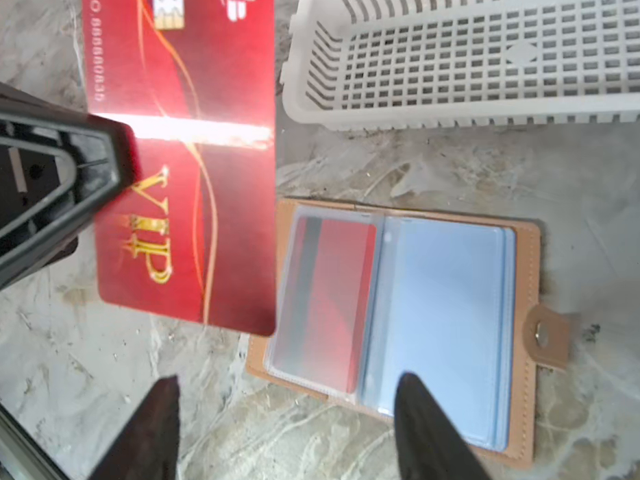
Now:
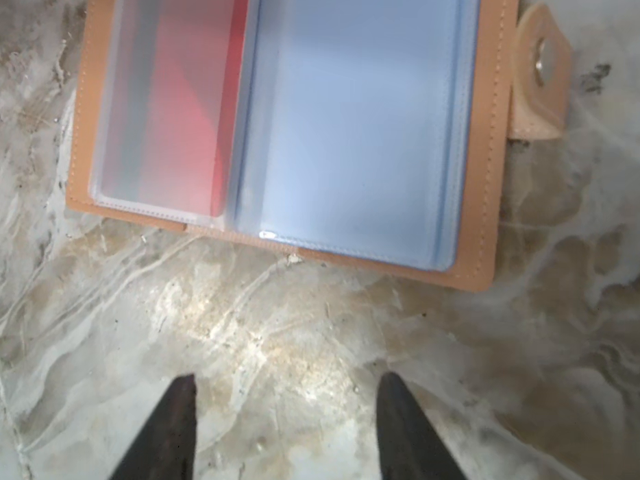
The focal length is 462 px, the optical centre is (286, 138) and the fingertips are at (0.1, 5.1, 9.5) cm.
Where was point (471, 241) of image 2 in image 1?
[517, 433]
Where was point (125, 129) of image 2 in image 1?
[291, 324]
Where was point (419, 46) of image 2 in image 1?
[479, 298]
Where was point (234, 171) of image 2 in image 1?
[362, 363]
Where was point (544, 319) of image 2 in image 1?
out of view
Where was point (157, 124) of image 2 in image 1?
[312, 324]
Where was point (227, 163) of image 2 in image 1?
[358, 357]
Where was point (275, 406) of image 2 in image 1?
out of view
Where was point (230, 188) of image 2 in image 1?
[359, 374]
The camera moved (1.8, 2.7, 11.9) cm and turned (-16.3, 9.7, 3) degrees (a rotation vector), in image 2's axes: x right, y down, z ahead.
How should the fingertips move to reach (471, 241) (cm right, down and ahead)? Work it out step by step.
Match in image 1: (517, 433)
Lens distortion: small
With the camera's turn undone = (517, 433) rotated by (16.3, -9.7, -3) degrees = (415, 253)
Shift in x = 415 - 471 = -56 px
Pixels from centre = 415 - 286 = 129 px
Depth = (focal length · move right - pixels from centre · move ahead) / shift = (462 · 1.8 - 129 · 11.9) / (-56) = (831.6 - 1535.1) / (-56) = -703.5 / (-56) = 12.6 cm
Right of the camera ≈ 5.1 cm
Down from the camera ≈ 2.6 cm
Offset = (right, down, depth) - fingertips = (5.1, 2.6, 12.6) - (0.1, 5.1, 9.5) = (5.0, -2.5, 3.1) cm
Would the fingertips close on that exact spot? no
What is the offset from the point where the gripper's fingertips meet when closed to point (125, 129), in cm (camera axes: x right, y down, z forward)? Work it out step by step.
Match in image 1: (291, 324)
Lens distortion: small
With the camera's turn undone = (291, 324) rotated by (16.3, -9.7, -3) degrees = (220, 186)
Shift in x = 220 - 125 = 95 px
Pixels from centre = 220 - 286 = -66 px
Depth = (focal length · move right - pixels from centre · move ahead) / shift = (462 · 1.8 - (-66) · 11.9) / 95 = (831.6 - (-785.4)) / 95 = 1617 / 95 = 17.0 cm
Right of the camera = (x - centre x) · depth / focal length = (125 - 286) · 17.0 / 462 = -5.9 cm
Down from the camera = (y - centre y) · depth / focal length = (129 - 138) · 17.0 / 462 = -0.3 cm
Offset = (right, down, depth) - fingertips = (-5.9, -0.3, 17.0) - (0.1, 5.1, 9.5) = (-6.0, -5.4, 7.5) cm
Would the fingertips close on that exact spot? no
